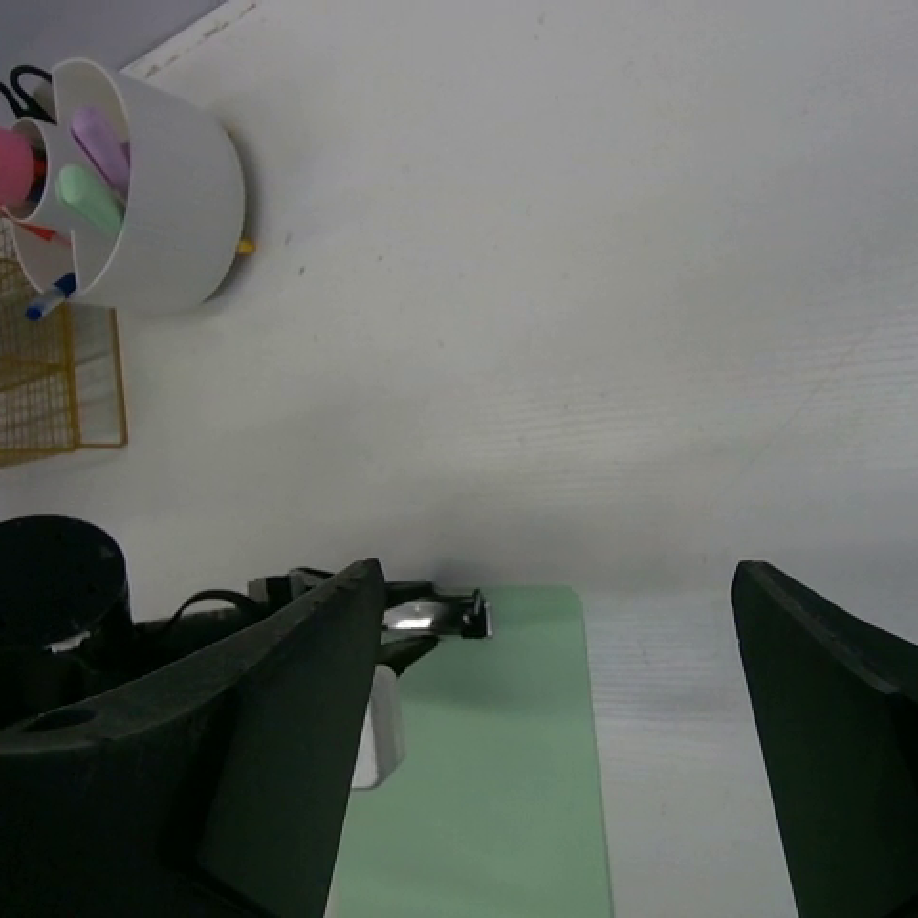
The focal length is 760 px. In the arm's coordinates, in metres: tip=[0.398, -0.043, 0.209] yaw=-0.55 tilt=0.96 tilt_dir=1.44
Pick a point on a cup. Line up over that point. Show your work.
Cup: pixel (155, 211)
Spot straight below the gripper: (809, 516)
Gap right in the picture: about -0.362 m
Gap up in the picture: about 0.181 m
Picture right, in the arm's axes = (cos(yaw), sin(yaw)) = (cos(-0.55), sin(-0.55)) = (0.853, -0.523)
Picture up, in the arm's axes = (-sin(yaw), cos(yaw)) = (0.523, 0.853)
Move = gap right * picture right + gap up * picture up = -0.362 * (0.853, -0.523) + 0.181 * (0.523, 0.853) = (-0.214, 0.344) m
New position = tip + move = (0.398, -0.043) + (-0.214, 0.344) = (0.184, 0.301) m
Distance to move = sqrt((-0.214)^2 + 0.344^2) = 0.405 m
Already lined up (within 0.02 m)? 0.405 >= 0.02, so no
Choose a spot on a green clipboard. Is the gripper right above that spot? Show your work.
Green clipboard: pixel (500, 764)
Spot straight below the gripper: (809, 516)
Gap right in the picture: about -0.175 m
Gap up in the picture: about -0.146 m
Picture right, in the arm's axes = (cos(yaw), sin(yaw)) = (cos(-0.55), sin(-0.55)) = (0.853, -0.523)
Picture up, in the arm's axes = (-sin(yaw), cos(yaw)) = (0.523, 0.853)
Move = gap right * picture right + gap up * picture up = -0.175 * (0.853, -0.523) + (-0.146) * (0.523, 0.853) = (-0.226, -0.033) m
New position = tip + move = (0.398, -0.043) + (-0.226, -0.033) = (0.172, -0.076) m
Distance to move = sqrt((-0.226)^2 + (-0.033)^2) = 0.228 m
Lined up (within 0.02 m)? 0.228 >= 0.02, so no
